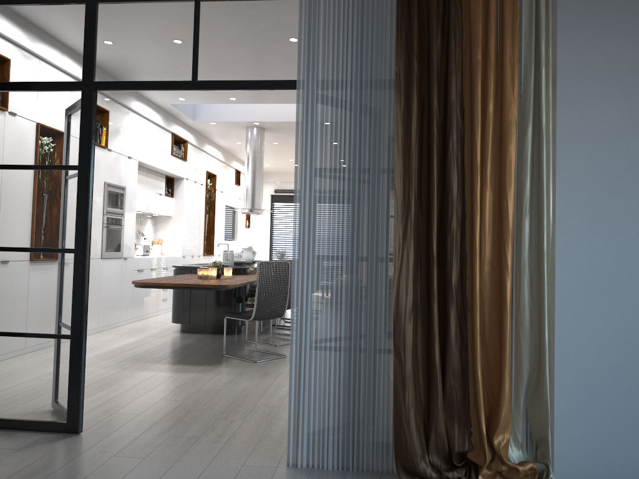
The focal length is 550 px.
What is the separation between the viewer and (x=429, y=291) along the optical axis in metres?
2.78

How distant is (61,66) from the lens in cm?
345

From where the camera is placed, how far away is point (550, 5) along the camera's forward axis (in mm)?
2889

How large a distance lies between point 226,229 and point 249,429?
10082mm

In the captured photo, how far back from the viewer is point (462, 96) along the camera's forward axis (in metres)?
2.89

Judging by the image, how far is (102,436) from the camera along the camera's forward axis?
3.29 m

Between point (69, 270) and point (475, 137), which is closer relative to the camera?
point (475, 137)

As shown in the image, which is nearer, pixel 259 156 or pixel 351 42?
pixel 351 42

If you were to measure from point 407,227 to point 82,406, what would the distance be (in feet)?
7.31

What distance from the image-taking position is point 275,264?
5737 mm

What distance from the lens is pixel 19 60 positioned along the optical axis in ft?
11.4

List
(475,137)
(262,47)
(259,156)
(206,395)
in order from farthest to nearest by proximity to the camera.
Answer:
(259,156) > (206,395) > (262,47) > (475,137)

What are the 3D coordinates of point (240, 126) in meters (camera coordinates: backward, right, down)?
(-10.07, -1.44, -1.80)

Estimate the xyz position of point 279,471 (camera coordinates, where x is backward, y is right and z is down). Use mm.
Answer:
(-2844, -207, 1269)

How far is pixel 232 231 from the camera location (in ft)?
45.5

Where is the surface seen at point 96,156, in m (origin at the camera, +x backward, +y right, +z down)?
(-6.99, -2.82, -0.86)

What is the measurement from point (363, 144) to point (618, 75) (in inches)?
54.1

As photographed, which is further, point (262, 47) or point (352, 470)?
point (262, 47)

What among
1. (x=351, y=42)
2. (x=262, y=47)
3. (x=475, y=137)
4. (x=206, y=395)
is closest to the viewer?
(x=475, y=137)

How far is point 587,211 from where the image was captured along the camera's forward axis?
9.42ft

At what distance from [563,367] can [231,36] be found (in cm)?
264

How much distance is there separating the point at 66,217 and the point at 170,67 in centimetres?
112

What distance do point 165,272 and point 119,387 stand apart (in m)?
5.00
